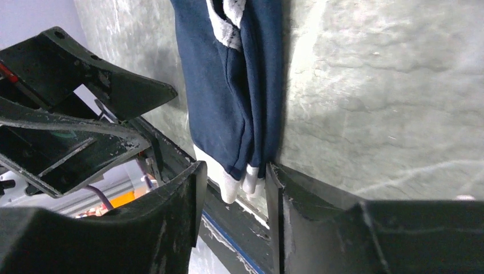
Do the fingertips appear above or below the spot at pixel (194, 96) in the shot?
In the shot, the fingertips are below the spot at pixel (194, 96).
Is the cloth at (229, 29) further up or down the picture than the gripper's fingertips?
The cloth at (229, 29) is further up in the picture.
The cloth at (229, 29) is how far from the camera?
The range from the camera to the cloth at (229, 29) is 11.5 cm.
